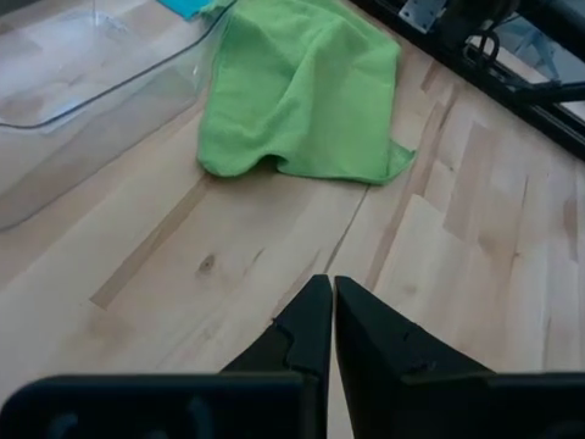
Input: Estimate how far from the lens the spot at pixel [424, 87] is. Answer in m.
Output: about 0.535 metres
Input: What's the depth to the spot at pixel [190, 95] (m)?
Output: about 0.376 metres
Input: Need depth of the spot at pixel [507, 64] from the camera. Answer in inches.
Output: about 24.5 inches
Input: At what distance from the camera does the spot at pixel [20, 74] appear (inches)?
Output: about 12.6 inches
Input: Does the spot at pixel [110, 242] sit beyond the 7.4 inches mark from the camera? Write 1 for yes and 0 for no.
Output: 1
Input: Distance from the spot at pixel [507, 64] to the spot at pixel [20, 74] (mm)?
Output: about 654 millimetres
